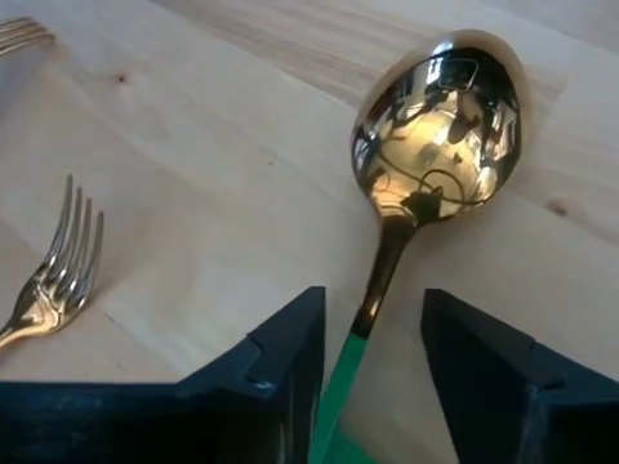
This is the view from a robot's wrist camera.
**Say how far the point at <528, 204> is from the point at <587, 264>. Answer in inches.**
0.8

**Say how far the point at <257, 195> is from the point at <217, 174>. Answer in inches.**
0.6

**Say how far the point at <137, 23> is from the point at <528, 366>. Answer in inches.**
6.3

